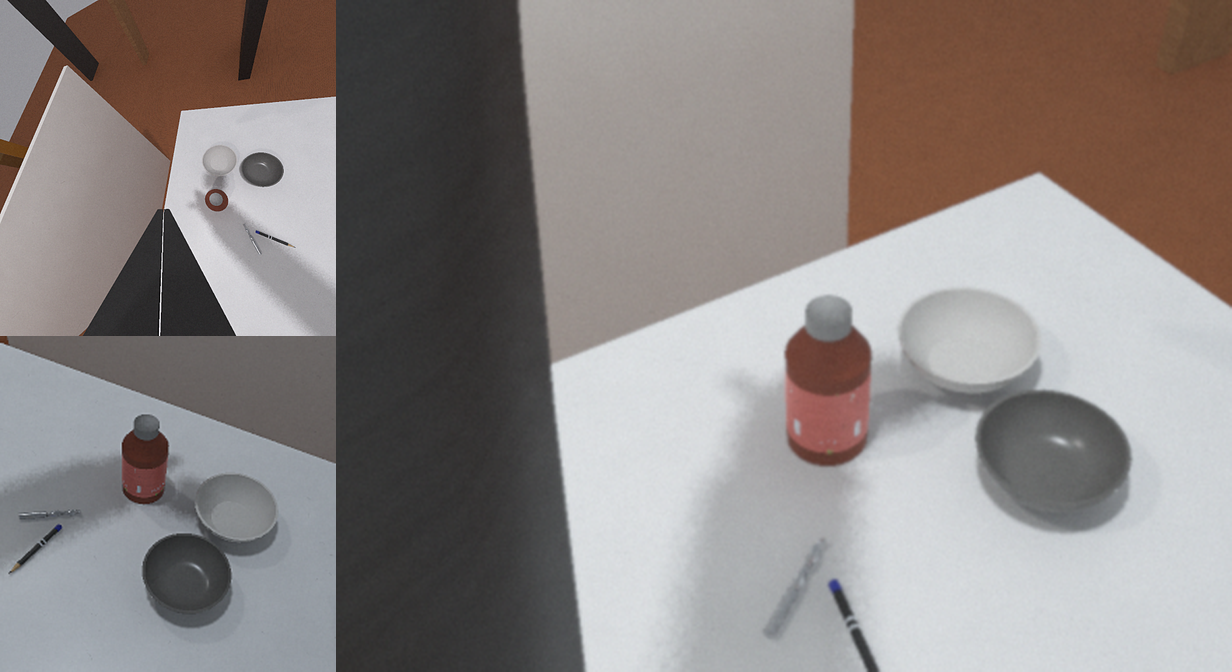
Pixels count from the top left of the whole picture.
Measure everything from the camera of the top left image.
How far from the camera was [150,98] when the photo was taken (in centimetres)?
175.0

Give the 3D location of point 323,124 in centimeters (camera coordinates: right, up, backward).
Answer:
(44.3, 12.6, -37.4)

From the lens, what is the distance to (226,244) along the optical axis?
1.249 feet

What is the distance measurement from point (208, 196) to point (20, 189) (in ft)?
1.71

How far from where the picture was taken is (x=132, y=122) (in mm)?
1744

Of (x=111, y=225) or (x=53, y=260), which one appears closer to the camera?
(x=53, y=260)

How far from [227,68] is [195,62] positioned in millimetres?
429

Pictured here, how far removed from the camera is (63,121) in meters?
0.45

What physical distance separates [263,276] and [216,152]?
1.180 ft

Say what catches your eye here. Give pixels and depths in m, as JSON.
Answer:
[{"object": "bottle", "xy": [216, 200], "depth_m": 0.311}, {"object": "pencil", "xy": [274, 239], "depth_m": 0.342}, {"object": "bowl", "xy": [220, 160], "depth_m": 0.446}]

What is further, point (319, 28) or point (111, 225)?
point (319, 28)

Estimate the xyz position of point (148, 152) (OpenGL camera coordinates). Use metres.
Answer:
(-0.148, 0.117, -0.970)

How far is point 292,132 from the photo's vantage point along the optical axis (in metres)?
0.40

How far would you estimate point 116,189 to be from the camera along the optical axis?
70.7 cm

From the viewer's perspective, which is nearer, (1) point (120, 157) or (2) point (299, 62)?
(1) point (120, 157)

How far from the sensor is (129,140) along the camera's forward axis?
773 mm

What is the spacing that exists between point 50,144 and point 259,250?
2.268 ft

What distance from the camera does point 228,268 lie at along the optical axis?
0.36m
